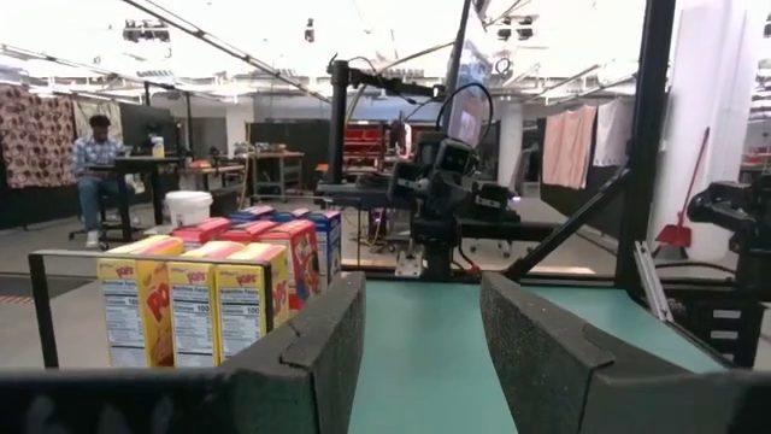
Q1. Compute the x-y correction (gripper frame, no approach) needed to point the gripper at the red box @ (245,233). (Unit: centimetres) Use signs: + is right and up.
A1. (-18.0, -11.5)

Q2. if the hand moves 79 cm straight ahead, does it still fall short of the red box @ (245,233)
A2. No.

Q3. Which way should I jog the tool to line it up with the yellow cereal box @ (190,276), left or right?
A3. left

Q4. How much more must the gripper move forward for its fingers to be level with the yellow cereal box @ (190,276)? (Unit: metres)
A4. 0.203

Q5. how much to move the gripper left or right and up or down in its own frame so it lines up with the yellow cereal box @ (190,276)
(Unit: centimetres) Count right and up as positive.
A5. (-18.3, -10.5)

